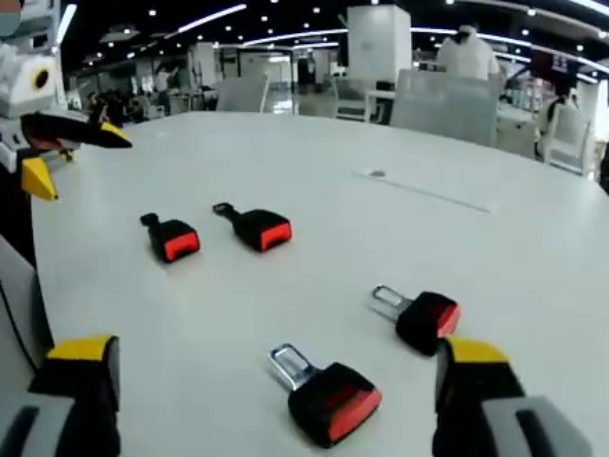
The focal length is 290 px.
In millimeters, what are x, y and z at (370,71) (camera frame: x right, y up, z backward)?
(1246, 2739, -4578)

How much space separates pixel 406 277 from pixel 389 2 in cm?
578.6

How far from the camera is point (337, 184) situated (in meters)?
0.541

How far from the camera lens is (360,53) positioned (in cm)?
454.6

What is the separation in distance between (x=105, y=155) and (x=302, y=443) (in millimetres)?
1006

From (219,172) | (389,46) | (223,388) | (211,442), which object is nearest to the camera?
(211,442)

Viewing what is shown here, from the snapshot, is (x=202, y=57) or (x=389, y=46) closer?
(x=389, y=46)

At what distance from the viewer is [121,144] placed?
27.5 cm

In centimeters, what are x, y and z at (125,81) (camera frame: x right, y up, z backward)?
(-390.2, 329.0, -501.0)

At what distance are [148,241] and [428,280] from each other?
14.01 inches

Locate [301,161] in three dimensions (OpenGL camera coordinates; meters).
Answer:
(-0.006, 0.156, -0.670)

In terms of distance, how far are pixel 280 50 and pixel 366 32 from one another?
7.100 feet

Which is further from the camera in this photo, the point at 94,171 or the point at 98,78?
the point at 98,78

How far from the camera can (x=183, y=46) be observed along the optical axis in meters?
5.238

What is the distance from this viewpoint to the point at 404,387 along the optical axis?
0.191 meters

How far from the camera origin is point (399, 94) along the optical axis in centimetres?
109.9

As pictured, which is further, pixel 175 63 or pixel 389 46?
pixel 175 63

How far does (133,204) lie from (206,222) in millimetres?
178

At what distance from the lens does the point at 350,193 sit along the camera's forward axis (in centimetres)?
51.0

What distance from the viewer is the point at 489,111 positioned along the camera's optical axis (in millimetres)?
884

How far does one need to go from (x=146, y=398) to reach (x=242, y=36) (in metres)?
7.077

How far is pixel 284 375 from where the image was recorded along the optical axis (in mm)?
200

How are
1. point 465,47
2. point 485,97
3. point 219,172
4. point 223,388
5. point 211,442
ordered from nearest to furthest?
point 211,442 < point 223,388 < point 219,172 < point 485,97 < point 465,47
